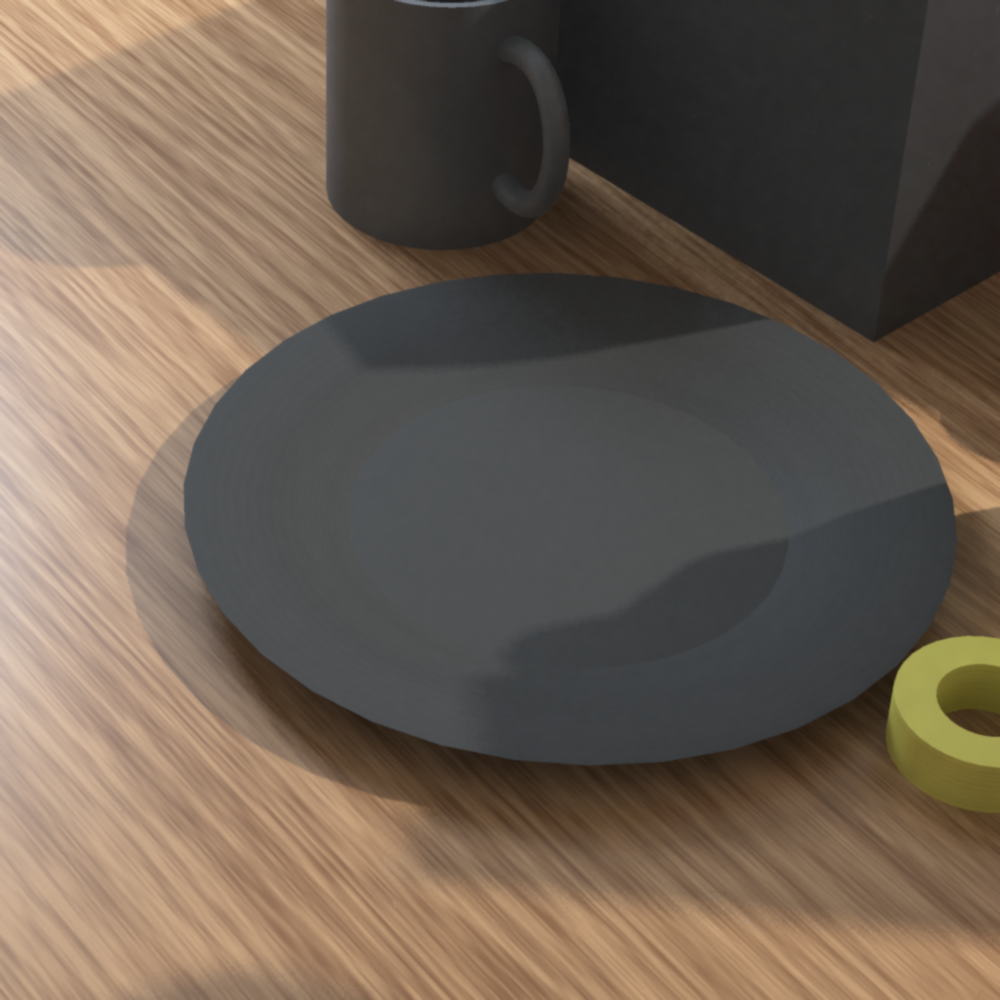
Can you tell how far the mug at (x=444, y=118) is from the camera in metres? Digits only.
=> 0.978
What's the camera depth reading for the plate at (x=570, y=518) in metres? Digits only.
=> 0.888
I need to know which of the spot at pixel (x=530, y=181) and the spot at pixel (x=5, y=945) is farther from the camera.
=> spot at pixel (x=530, y=181)
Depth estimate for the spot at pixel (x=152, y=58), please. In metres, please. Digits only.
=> 1.116
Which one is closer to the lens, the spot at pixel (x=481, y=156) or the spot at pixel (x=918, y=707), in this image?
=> spot at pixel (x=918, y=707)
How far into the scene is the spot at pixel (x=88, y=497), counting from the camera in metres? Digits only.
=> 0.892
